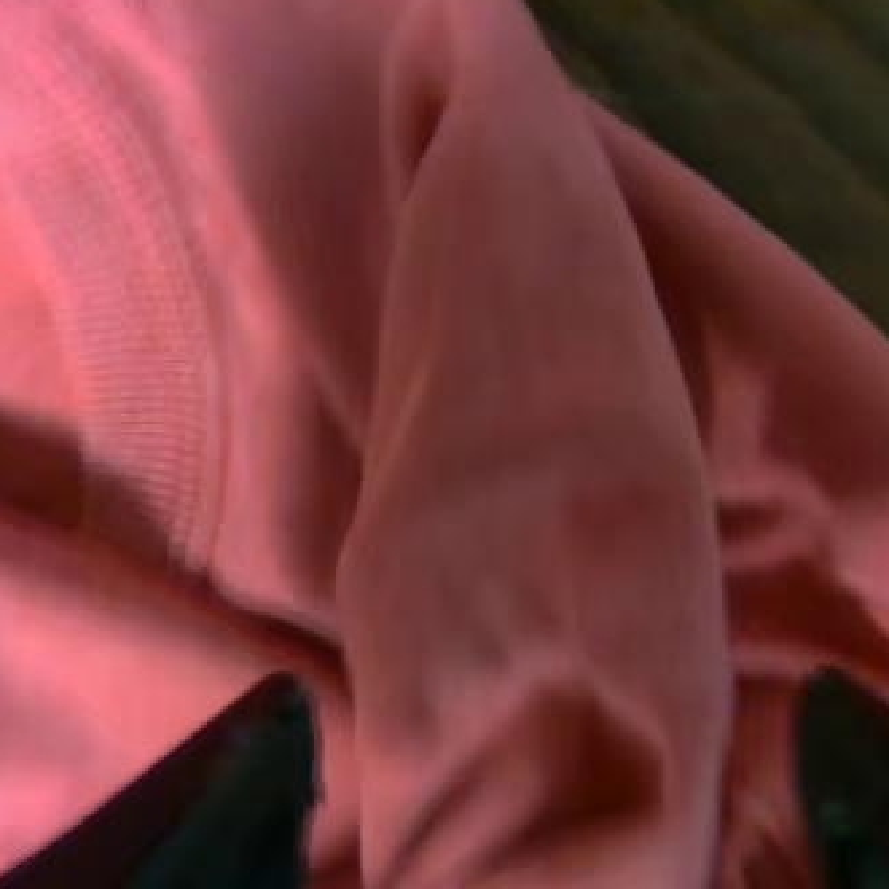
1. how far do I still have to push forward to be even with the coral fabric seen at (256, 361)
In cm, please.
3.4 cm.
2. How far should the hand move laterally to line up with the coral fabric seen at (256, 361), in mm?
About 38 mm left, I think.
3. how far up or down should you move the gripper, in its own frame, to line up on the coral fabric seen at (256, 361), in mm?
It's 28 mm up.
